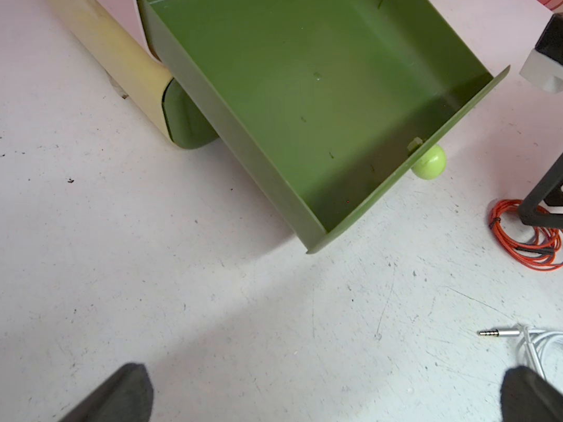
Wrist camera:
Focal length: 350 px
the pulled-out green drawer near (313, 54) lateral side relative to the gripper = left
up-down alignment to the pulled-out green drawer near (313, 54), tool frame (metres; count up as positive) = 0.051
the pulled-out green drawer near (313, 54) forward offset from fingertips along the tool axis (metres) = 0.223
